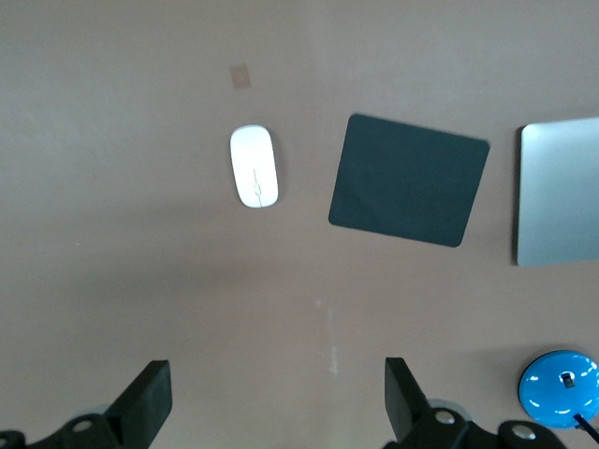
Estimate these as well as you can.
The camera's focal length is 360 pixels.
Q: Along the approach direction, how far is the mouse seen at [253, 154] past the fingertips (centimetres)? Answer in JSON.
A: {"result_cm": 35.7}
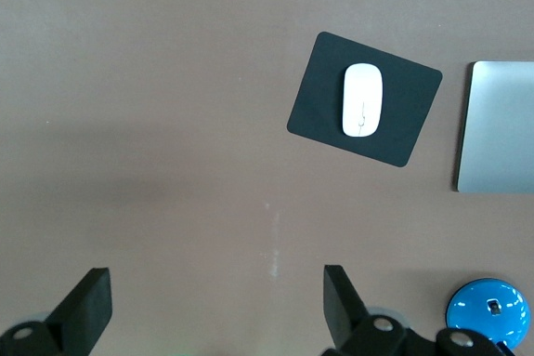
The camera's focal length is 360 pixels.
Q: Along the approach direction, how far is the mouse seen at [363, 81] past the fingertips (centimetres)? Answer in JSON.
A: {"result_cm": 38.8}
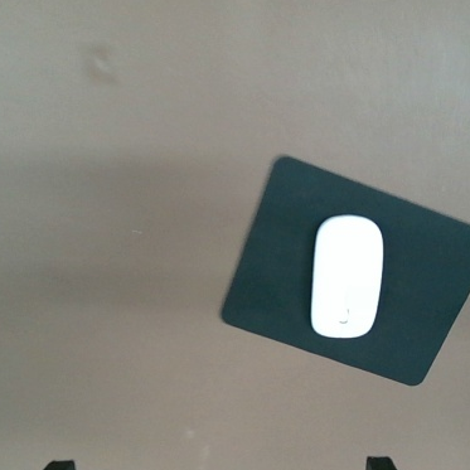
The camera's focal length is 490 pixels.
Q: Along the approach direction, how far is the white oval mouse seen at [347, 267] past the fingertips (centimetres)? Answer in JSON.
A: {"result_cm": 26.0}
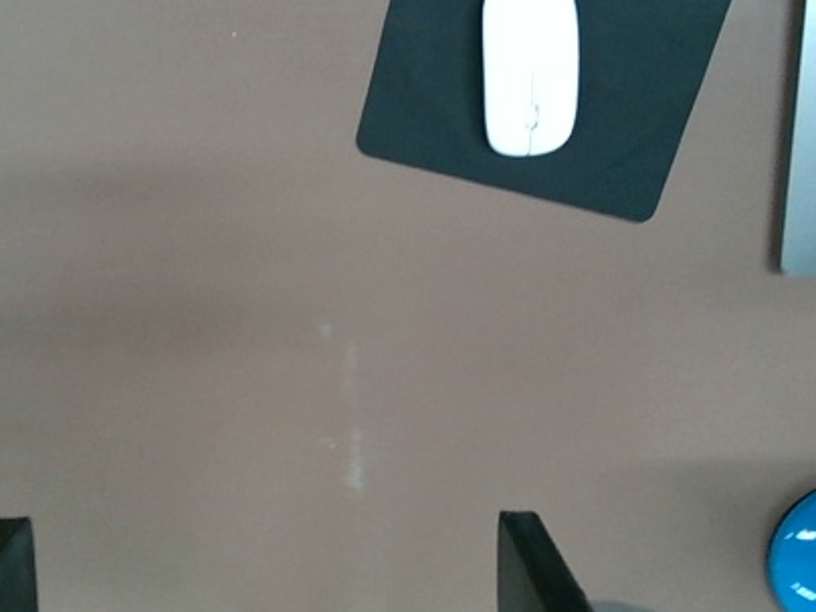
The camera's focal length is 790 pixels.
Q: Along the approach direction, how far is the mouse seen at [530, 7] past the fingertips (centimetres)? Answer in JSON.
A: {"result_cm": 33.1}
